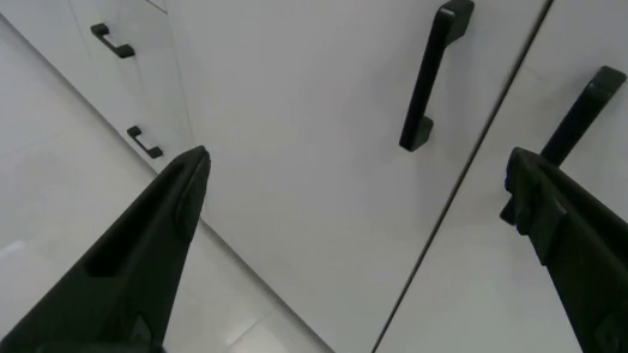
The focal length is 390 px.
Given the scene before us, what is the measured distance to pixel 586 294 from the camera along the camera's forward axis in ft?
0.27

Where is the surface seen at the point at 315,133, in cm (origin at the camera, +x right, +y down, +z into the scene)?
(0.1, -3.9, 35.5)

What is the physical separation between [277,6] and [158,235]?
0.26 meters

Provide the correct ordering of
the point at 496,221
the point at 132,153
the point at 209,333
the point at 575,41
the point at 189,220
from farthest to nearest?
the point at 132,153 > the point at 209,333 > the point at 496,221 > the point at 575,41 > the point at 189,220

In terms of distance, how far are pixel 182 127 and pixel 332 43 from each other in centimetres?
39.5

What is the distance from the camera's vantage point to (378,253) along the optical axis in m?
0.38

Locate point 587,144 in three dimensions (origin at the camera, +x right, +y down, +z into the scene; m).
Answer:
(0.133, -0.016, 0.183)

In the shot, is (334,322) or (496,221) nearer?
(496,221)

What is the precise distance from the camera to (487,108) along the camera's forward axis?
21.6cm

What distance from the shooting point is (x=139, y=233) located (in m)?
0.09

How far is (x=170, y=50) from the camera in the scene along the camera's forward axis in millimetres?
506

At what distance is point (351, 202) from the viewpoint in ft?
1.21

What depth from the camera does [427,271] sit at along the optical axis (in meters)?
0.33

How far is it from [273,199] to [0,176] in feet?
2.81

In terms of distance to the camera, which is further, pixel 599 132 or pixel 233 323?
pixel 233 323

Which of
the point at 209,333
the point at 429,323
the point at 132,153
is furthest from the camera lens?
the point at 132,153

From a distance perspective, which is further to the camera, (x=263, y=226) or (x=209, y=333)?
(x=209, y=333)

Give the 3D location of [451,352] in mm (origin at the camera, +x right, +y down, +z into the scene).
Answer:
(129, 166, 365)

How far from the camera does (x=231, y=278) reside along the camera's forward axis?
818 millimetres

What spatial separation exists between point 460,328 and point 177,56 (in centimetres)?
44.7

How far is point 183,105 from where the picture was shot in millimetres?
568

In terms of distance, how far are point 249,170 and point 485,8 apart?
36.6 cm

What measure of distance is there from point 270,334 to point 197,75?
0.50m
